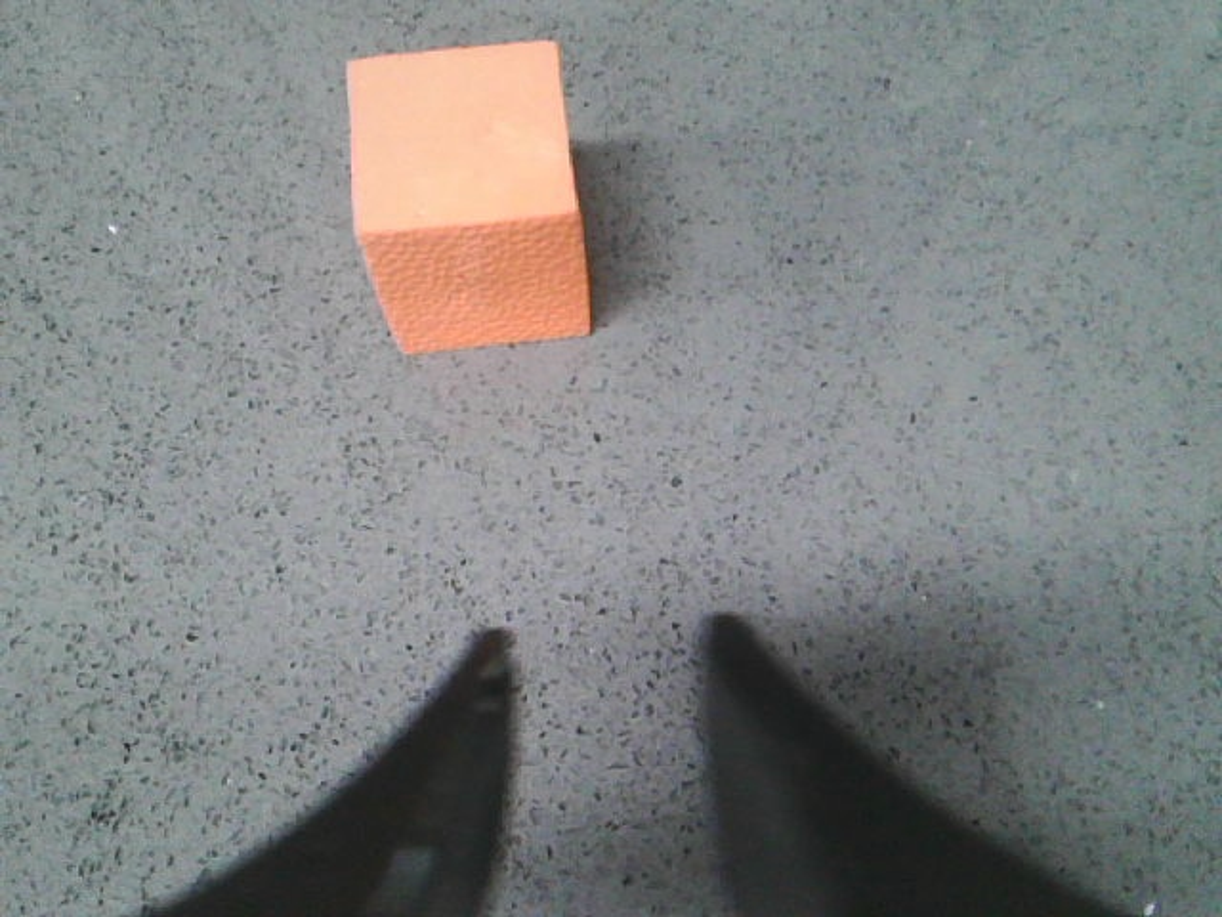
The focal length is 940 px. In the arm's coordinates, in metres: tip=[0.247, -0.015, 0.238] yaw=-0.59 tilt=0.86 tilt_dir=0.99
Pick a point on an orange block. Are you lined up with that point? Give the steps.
Orange block: pixel (464, 191)
Spot straight below the gripper: (636, 823)
Offset right in the picture ≈ -0.040 m
Offset up in the picture ≈ 0.146 m
Picture right, in the arm's axes = (cos(yaw), sin(yaw)) = (cos(-0.59), sin(-0.59)) = (0.831, -0.556)
Picture up, in the arm's axes = (-sin(yaw), cos(yaw)) = (0.556, 0.831)
Move = offset right × picture right + offset up × picture up = -0.040 × (0.831, -0.556) + 0.146 × (0.556, 0.831) = (0.048, 0.144) m
Target = tip + move = (0.247, -0.015) + (0.048, 0.144) = (0.295, 0.129) m
Distance to move = √(0.048² + 0.144²) = 0.152 m
Lined up (within 0.02 m)? 0.152 ≥ 0.02, so no
